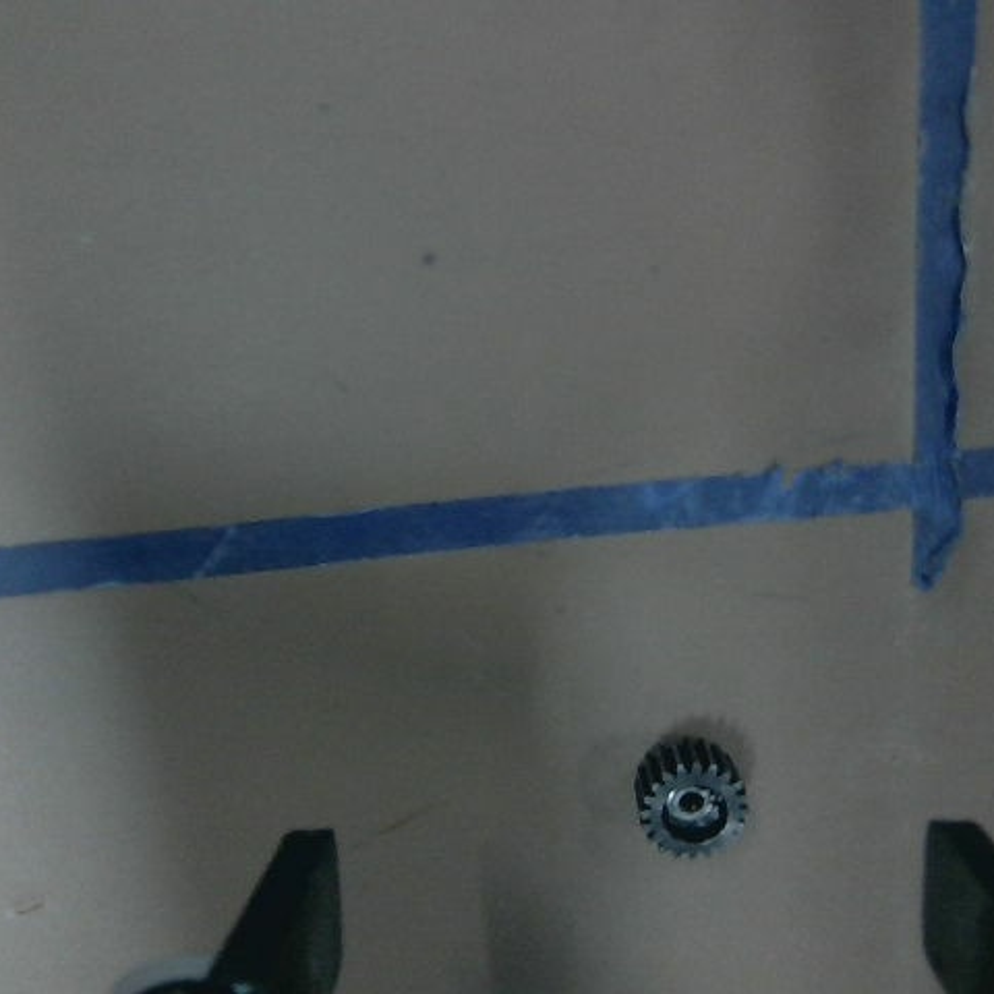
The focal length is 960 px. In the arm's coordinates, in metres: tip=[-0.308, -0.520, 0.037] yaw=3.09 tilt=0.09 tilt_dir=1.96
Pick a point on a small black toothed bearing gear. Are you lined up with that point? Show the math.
Small black toothed bearing gear: pixel (690, 785)
Going straight down, the gripper lands at: (604, 744)
Offset right in the image ≈ 0.017 m
Offset up in the image ≈ -0.006 m
Image right, in the arm's axes = (cos(yaw), sin(yaw)) = (cos(3.09), sin(3.09)) = (-0.999, 0.052)
Image up, in the arm's axes = (-sin(yaw), cos(yaw)) = (-0.052, -0.999)
Move = offset right × image right + offset up × image up = 0.017 × (-0.999, 0.052) + (-0.006) × (-0.052, -0.999) = (-0.017, 0.007) m
Goal = tip + move = (-0.308, -0.520) + (-0.017, 0.007) = (-0.325, -0.513) m
Length of the move = √((-0.017)² + 0.007²) = 0.018 m
Lined up (within 0.02 m)? 0.018 < 0.02, so yes
